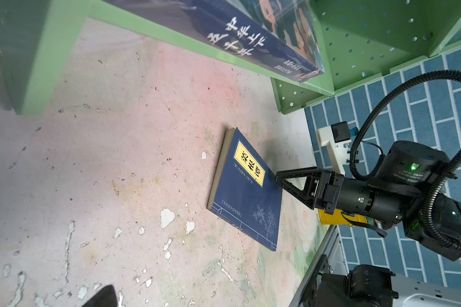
To stretch a string straight from the camera to one object, which needs the longer string, the large cartoon book located at (246, 15) or the yellow label located at (242, 155)?
[1] the yellow label
[2] the large cartoon book
[1] the yellow label
When rendering a z-buffer whose values increase with distance from the camera, which has the smaller value, the shelved navy book located at (244, 201) or the large cartoon book located at (246, 15)?
[1] the large cartoon book
[2] the shelved navy book
[1] the large cartoon book
